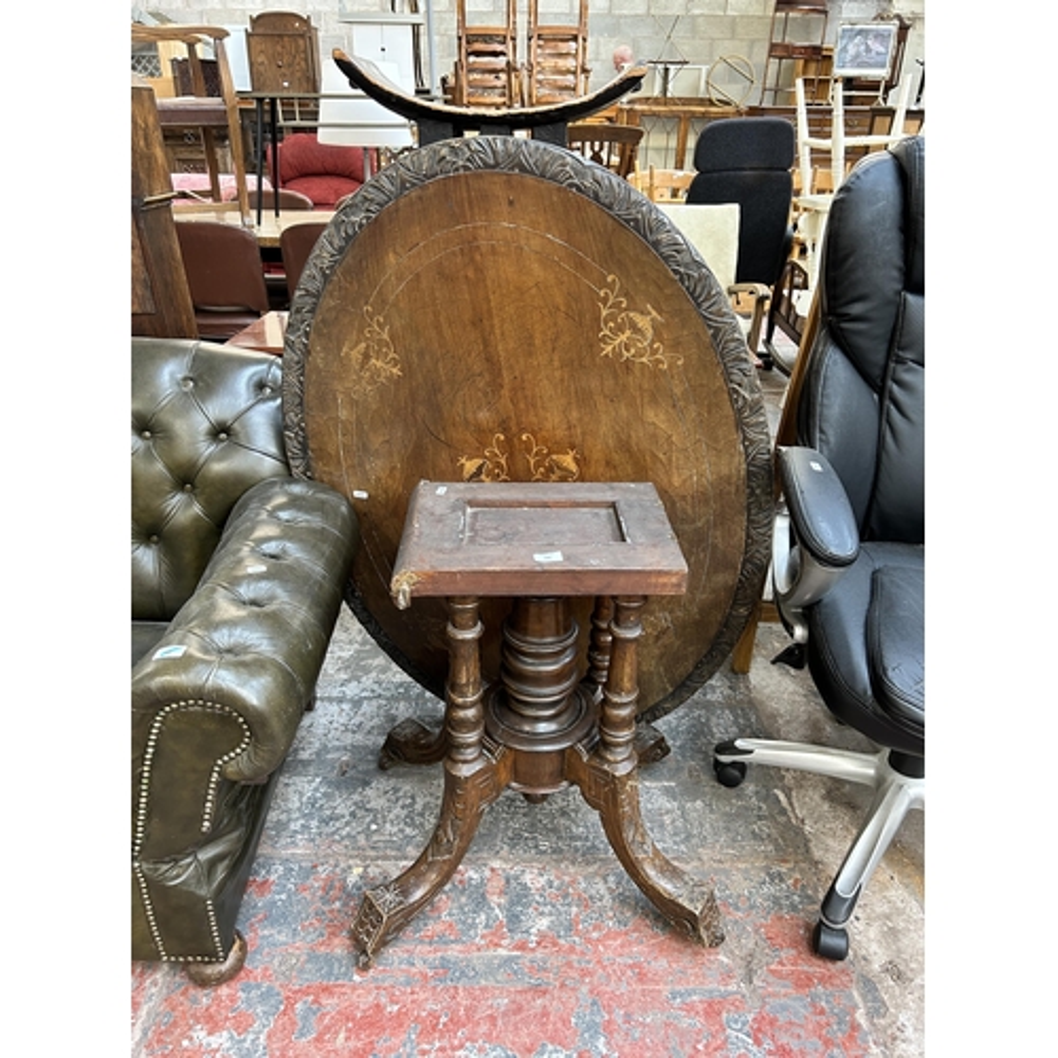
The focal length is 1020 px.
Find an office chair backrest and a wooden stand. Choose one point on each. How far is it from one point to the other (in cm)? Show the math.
Office chair backrest: at (874, 345), depth ~ 163.2 cm
Wooden stand: at (538, 673), depth ~ 151.6 cm
Difference across the image ~ 74.4 cm
Depth difference = 163.2 - 151.6 = 11.6 cm
Distance = sqrt(difference across the image**2 + depth difference**2) = sqrt(74.4**2 + 11.6**2) = 75.3 cm
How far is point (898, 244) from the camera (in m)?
1.578
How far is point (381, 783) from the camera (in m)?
1.813
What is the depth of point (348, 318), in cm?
156.9
